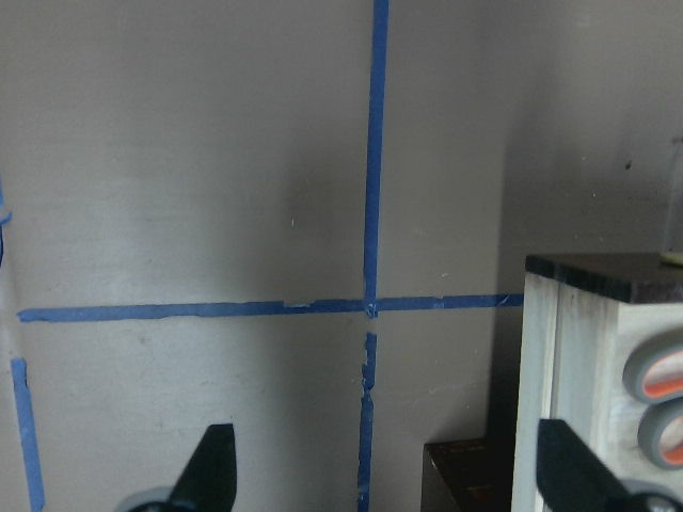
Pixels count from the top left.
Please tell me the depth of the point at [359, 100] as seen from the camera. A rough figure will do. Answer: 32 centimetres.
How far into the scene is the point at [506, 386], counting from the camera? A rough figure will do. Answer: 40 centimetres.
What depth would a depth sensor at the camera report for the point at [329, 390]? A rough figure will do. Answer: 36 centimetres.
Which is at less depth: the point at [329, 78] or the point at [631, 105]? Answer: The point at [329, 78].
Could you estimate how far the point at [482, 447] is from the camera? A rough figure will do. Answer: 40 centimetres.
